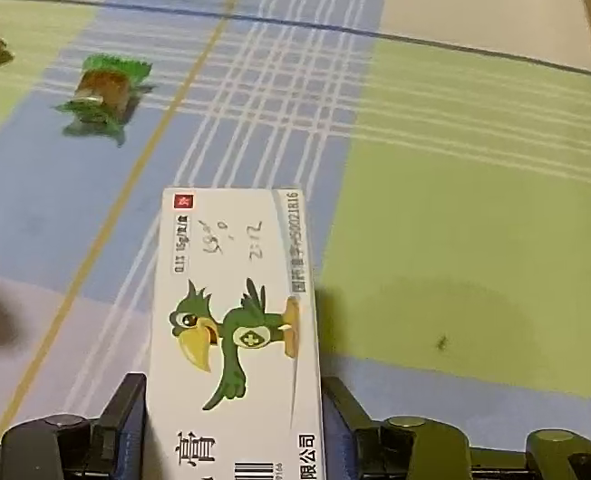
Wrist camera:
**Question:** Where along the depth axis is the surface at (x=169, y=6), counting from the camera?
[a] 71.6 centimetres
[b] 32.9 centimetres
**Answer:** b

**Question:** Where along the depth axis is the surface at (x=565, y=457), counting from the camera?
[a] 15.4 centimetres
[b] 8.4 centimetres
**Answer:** b

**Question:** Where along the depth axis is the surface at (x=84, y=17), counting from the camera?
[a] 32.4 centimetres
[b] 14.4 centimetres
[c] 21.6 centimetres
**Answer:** a

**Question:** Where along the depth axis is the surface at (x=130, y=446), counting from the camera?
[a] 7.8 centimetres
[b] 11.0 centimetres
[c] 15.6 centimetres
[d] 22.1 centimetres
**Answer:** b

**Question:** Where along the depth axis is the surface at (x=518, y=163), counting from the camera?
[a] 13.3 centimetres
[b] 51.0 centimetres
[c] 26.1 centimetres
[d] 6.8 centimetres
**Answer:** c

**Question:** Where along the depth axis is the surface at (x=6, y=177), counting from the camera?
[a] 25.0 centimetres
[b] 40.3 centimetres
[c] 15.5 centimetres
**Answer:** a

